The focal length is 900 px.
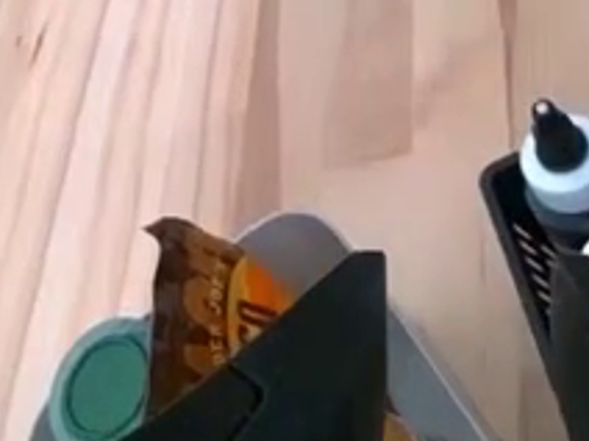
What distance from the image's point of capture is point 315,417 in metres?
0.07

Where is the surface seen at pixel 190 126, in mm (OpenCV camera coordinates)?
(-54, -51, 485)

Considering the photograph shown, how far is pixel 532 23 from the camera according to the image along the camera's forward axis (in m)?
0.41

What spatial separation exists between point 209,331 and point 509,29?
21.6cm

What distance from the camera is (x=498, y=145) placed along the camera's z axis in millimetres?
387

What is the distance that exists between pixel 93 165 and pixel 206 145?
75 mm

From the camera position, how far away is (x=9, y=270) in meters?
0.51

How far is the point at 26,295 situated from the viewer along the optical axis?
0.49 metres

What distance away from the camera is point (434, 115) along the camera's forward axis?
0.41 m

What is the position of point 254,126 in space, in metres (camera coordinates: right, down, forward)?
(-0.020, -0.049, 0.463)

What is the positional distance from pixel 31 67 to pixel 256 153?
0.20 metres

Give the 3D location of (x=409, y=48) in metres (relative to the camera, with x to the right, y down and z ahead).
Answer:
(0.057, -0.085, 0.435)

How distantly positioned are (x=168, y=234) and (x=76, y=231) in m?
0.22

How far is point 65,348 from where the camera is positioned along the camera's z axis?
1.513 ft

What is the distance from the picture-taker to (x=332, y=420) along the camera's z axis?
7.0cm

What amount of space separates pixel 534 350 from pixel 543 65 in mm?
132

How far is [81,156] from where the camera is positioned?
0.52 metres
